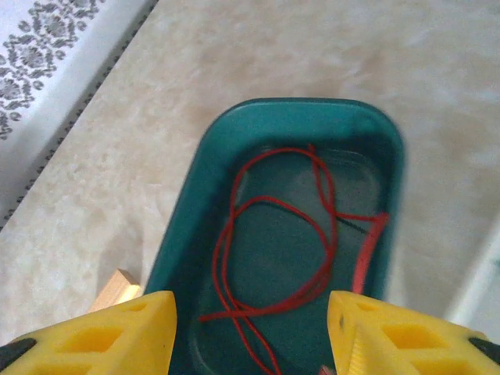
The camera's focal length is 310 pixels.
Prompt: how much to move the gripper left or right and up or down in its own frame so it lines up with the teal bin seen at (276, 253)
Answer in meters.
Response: 0.024m right, 0.095m down.

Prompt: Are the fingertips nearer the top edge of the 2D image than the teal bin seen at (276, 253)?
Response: No.

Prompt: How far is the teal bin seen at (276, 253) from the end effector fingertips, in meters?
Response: 0.181m.

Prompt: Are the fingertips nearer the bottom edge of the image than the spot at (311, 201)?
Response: Yes.

